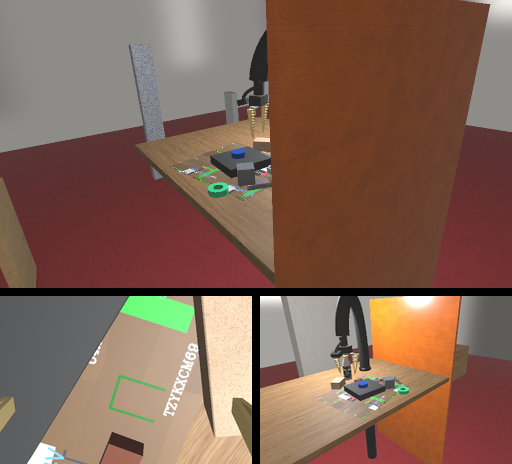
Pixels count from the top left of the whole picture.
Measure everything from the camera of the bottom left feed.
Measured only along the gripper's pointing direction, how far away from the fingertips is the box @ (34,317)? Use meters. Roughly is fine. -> 0.06 meters
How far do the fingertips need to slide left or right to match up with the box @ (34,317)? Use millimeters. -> 56 millimeters to the left
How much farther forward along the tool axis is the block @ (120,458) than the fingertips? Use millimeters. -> 69 millimeters
